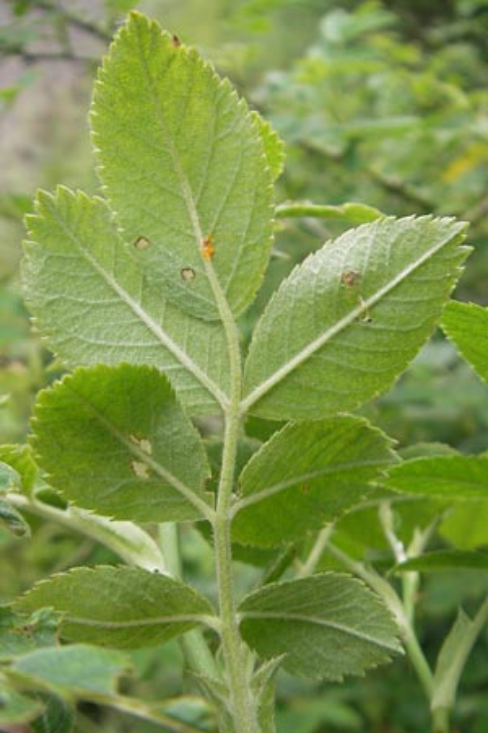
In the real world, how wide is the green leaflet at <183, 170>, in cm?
The green leaflet at <183, 170> has a width of 1.9 centimeters.
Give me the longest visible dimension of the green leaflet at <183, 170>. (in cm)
Judging from the image, the green leaflet at <183, 170> is about 3.6 centimeters long.
